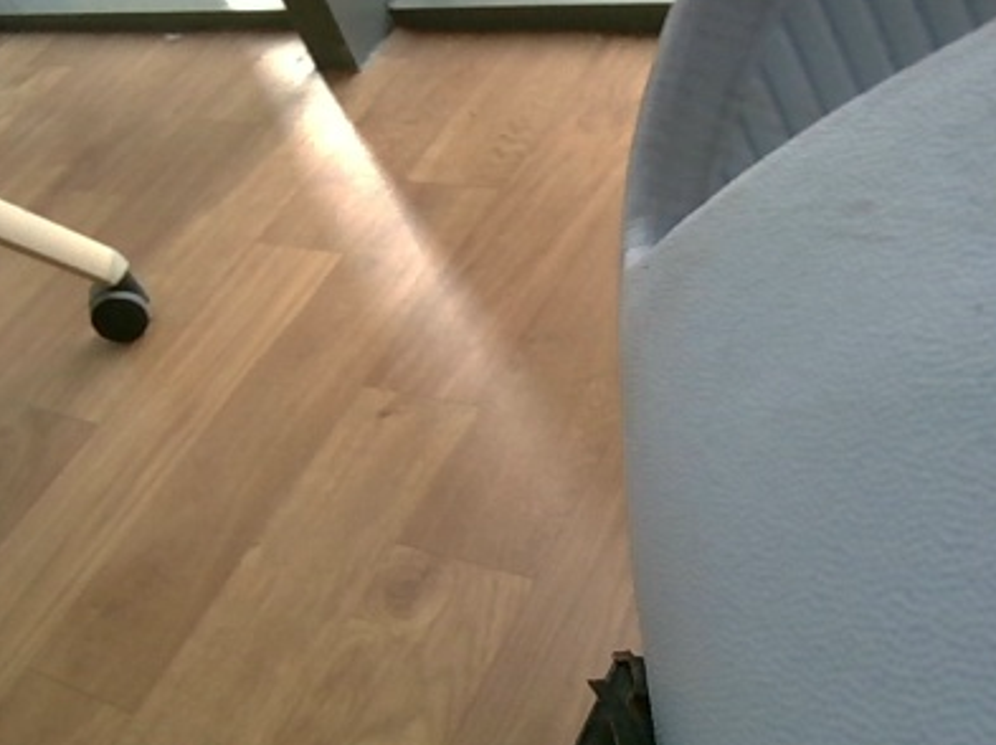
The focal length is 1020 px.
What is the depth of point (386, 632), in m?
0.662
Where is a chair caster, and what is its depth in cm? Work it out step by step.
Location: (117, 307)
Edge pixels: (91, 323), (148, 301)
Span in pixels = sqrt((148 - 91)^2 + (323 - 301)^2) = 61 px
Physical span ≈ 5.2 cm
Depth = focal length * physical span / span in pixels = 1020 * 5.2 / 61 = 87.0 cm
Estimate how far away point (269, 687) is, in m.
0.661
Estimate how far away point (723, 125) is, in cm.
9.7
